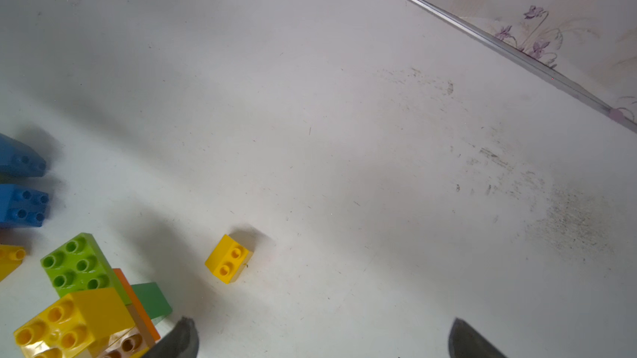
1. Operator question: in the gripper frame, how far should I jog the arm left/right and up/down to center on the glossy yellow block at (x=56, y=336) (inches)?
5.8in left, 1.7in down
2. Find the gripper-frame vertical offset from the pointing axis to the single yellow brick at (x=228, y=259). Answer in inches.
2.5in down
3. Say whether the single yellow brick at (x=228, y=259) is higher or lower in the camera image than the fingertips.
higher
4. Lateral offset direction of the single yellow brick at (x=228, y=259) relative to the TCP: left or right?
left
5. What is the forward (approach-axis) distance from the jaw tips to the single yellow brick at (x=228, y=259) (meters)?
~0.113m
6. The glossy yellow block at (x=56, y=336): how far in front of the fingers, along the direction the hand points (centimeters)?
~2.8cm
